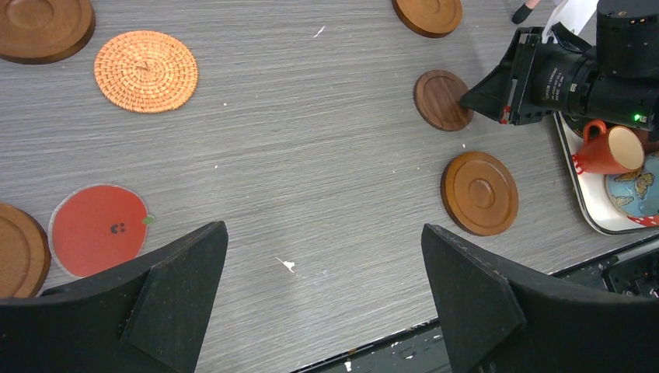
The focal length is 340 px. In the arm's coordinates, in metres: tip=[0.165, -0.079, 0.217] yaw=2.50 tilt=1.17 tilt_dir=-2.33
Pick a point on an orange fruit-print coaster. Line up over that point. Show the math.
Orange fruit-print coaster: at (102, 217)
Where the gripper would land: (271, 259)
Gap right in the picture: about -0.160 m
Gap up in the picture: about 0.035 m
Picture right, in the arm's axes = (cos(yaw), sin(yaw)) = (cos(2.50), sin(2.50)) = (-0.801, 0.598)
Picture up, in the arm's axes = (-sin(yaw), cos(yaw)) = (-0.598, -0.801)
Move = gap right * picture right + gap up * picture up = -0.160 * (-0.801, 0.598) + 0.035 * (-0.598, -0.801) = (0.107, -0.124) m
New position = tip + move = (0.165, -0.079) + (0.107, -0.124) = (0.272, -0.203) m
Distance to move = sqrt(0.107^2 + (-0.124)^2) = 0.164 m
Lined up already (within 0.02 m)? 0.164 >= 0.02, so no
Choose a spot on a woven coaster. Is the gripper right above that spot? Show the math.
Woven coaster: at (144, 64)
Where the gripper would land: (271, 259)
Gap right in the picture: about -0.144 m
Gap up in the picture: about 0.199 m
Picture right, in the arm's axes = (cos(yaw), sin(yaw)) = (cos(2.50), sin(2.50)) = (-0.801, 0.598)
Picture up, in the arm's axes = (-sin(yaw), cos(yaw)) = (-0.598, -0.801)
Move = gap right * picture right + gap up * picture up = -0.144 * (-0.801, 0.598) + 0.199 * (-0.598, -0.801) = (-0.004, -0.246) m
New position = tip + move = (0.165, -0.079) + (-0.004, -0.246) = (0.161, -0.325) m
Distance to move = sqrt((-0.004)^2 + (-0.246)^2) = 0.246 m
Lined up (within 0.02 m)? 0.246 >= 0.02, so no
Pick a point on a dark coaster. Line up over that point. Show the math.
Dark coaster: at (440, 88)
Where the gripper would land: (271, 259)
Gap right in the picture: about 0.214 m
Gap up in the picture: about 0.228 m
Picture right, in the arm's axes = (cos(yaw), sin(yaw)) = (cos(2.50), sin(2.50)) = (-0.801, 0.598)
Picture up, in the arm's axes = (-sin(yaw), cos(yaw)) = (-0.598, -0.801)
Move = gap right * picture right + gap up * picture up = 0.214 * (-0.801, 0.598) + 0.228 * (-0.598, -0.801) = (-0.308, -0.055) m
New position = tip + move = (0.165, -0.079) + (-0.308, -0.055) = (-0.143, -0.134) m
Distance to move = sqrt((-0.308)^2 + (-0.055)^2) = 0.313 m
Lined up already (within 0.02 m)? 0.313 >= 0.02, so no
